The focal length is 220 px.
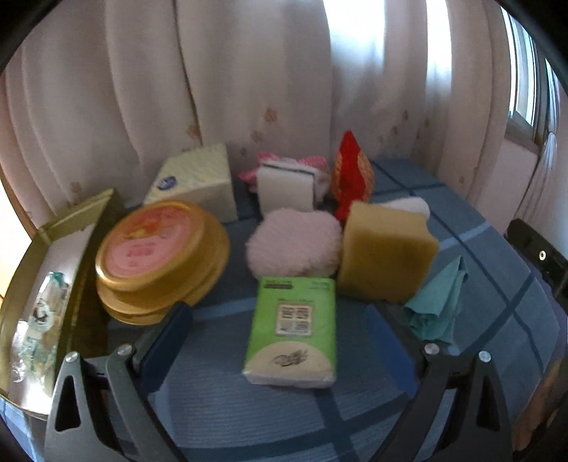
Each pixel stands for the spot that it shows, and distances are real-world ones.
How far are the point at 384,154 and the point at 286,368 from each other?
0.380 metres

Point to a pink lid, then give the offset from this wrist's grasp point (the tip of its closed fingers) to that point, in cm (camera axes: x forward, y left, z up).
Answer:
(160,249), offset (0.2, 8.0, 3.1)

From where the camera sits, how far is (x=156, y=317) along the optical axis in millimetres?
116

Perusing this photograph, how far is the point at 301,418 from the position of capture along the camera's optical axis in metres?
0.095

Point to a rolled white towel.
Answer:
(408, 206)

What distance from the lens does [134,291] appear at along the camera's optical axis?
111 millimetres

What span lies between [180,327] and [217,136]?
26.2 cm

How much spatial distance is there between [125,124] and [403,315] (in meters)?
0.363

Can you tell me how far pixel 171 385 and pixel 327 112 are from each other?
1.144 feet

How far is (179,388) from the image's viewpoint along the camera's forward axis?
0.358 feet

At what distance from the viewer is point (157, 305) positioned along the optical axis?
11.6cm

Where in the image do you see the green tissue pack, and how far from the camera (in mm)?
(293, 329), 115 mm

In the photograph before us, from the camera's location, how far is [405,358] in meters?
0.063

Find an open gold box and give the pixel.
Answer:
(67, 227)

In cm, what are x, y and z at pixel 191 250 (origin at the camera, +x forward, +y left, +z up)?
(13.1, 5.6, -0.5)

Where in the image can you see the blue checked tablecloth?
[497,302]

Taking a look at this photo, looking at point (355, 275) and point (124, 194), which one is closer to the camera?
point (355, 275)

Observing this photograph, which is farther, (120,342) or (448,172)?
(448,172)

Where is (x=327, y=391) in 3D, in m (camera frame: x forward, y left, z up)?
(0.107, -0.029, -0.090)

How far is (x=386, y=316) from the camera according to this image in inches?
3.46

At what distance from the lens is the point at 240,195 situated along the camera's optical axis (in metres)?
0.267

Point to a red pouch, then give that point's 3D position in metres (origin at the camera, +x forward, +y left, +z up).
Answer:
[351,178], at (0.193, -0.070, 0.062)

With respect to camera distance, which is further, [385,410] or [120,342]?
[120,342]
